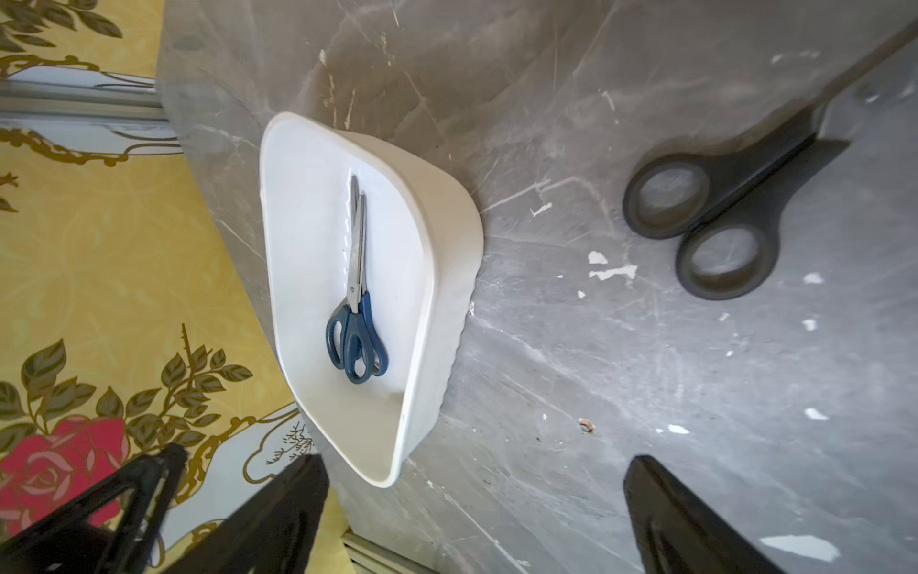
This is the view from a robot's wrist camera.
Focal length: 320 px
To aim at the black scissors at pixel 715,218, where should the TCP go, across and up or down?
10.3 centimeters to the right; 5.2 centimeters up
